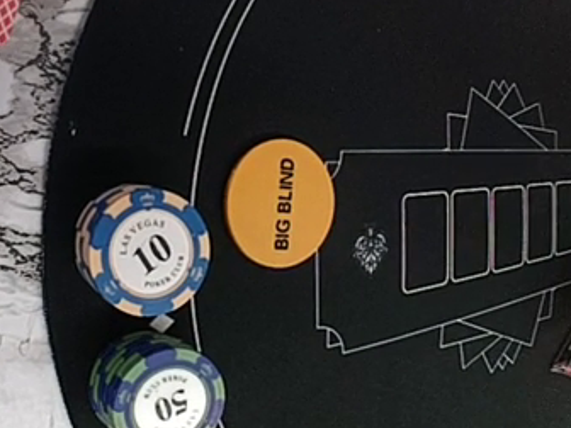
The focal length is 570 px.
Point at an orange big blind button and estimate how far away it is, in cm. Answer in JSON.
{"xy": [281, 201], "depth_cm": 21.7}
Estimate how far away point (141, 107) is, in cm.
19.6
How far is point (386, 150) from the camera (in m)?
0.246
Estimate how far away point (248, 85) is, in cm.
21.5
